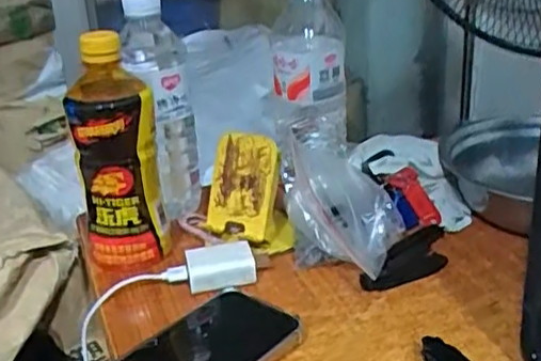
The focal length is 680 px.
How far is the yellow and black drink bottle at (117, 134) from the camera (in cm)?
55.9
